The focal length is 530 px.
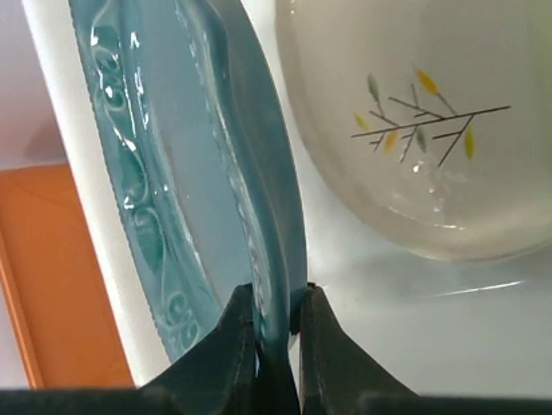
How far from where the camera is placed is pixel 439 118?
0.750ft

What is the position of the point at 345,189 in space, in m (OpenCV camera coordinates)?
(0.038, -0.010, 0.287)

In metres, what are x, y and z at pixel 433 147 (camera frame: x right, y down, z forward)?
(0.070, -0.026, 0.234)

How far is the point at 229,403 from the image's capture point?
0.218 feet

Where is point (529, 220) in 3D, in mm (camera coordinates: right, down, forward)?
(98, 5, 200)

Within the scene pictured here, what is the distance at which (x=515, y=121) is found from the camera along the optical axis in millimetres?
198

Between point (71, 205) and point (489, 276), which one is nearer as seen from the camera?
point (489, 276)

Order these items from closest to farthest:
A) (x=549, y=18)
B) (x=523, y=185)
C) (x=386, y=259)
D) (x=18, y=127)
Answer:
1. (x=549, y=18)
2. (x=523, y=185)
3. (x=386, y=259)
4. (x=18, y=127)

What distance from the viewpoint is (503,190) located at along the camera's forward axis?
20.9 centimetres

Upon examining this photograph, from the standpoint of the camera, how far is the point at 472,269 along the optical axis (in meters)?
0.237

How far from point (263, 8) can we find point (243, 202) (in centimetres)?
24.7

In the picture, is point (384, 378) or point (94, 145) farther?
point (94, 145)

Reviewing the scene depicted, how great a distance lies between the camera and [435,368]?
273 mm

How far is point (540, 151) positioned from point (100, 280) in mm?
627

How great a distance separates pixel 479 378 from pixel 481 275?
0.178ft

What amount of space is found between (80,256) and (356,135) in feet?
1.736

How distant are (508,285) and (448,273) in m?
0.033

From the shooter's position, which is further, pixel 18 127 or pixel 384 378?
pixel 18 127

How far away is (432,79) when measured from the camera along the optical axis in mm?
227

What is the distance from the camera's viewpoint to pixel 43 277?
0.666 metres

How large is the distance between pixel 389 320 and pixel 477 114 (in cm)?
13.3

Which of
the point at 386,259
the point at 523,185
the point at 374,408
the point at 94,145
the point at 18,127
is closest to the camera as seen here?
the point at 374,408

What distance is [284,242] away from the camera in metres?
0.121
